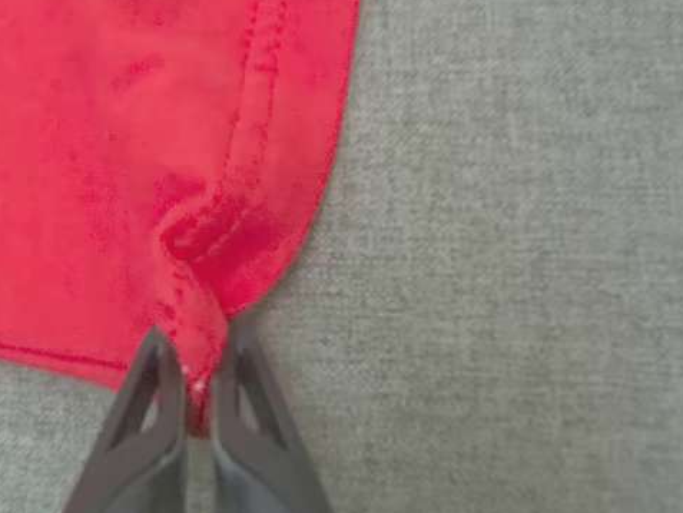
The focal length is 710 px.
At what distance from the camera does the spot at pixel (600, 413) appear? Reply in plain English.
I'd estimate 10.0 centimetres.
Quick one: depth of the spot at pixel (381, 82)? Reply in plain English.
Roughly 11.3 centimetres from the viewpoint.
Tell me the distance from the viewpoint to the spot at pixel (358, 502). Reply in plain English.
Roughly 9.8 centimetres.
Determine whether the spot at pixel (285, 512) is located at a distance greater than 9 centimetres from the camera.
no
